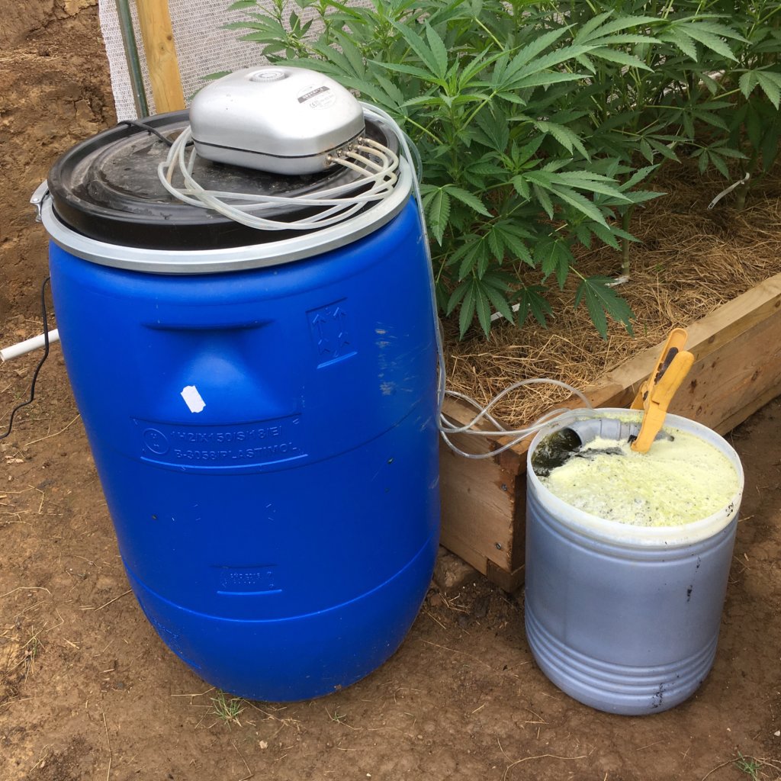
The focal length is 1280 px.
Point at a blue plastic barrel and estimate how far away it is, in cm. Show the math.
Position in the image: (261, 445)
Endpoints: (133, 132), (328, 690)
Span in the image = sqrt((328 - 133)**2 + (690 - 132)**2) = 591 px
Actual span ~ 72.4 cm
Depth = focal length * actual span / span in the image = 1280 * 72.4 / 591 = 156.8 cm
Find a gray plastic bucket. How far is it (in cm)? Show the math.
Position in the image: (624, 589)
Endpoints: (619, 409), (628, 714)
Span in the image = sqrt((628 - 619)**2 + (714 - 409)**2) = 305 px
Actual span ~ 41.2 cm
Depth = focal length * actual span / span in the image = 1280 * 41.2 / 305 = 172.9 cm
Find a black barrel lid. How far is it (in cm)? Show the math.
Position in the image: (149, 212)
Endpoints: (49, 186), (358, 191)
Span in the image = sqrt((358 - 49)**2 + (191 - 186)**2) = 309 px
Actual span ~ 36.5 cm
Depth = focal length * actual span / span in the image = 1280 * 36.5 / 309 = 151.2 cm
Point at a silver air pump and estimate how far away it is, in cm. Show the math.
Position in the image: (275, 120)
Endpoints: (190, 119), (364, 123)
Span in the image = sqrt((364 - 190)**2 + (123 - 119)**2) = 174 px
Actual span ~ 20.3 cm
Depth = focal length * actual span / span in the image = 1280 * 20.3 / 174 = 149.3 cm
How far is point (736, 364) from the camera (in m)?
2.23
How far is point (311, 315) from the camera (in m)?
1.48
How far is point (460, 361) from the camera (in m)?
2.04
